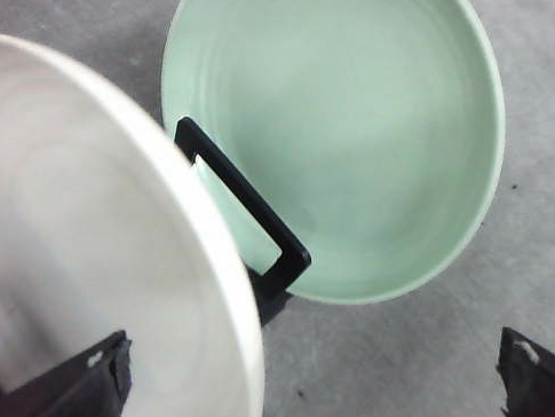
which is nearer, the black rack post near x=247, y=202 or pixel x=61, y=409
pixel x=61, y=409
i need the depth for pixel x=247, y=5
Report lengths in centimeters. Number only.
29.1
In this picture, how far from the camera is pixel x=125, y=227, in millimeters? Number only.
212
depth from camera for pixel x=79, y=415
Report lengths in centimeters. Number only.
10.0
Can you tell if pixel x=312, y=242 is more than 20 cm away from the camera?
yes
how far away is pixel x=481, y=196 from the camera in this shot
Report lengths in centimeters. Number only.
24.0
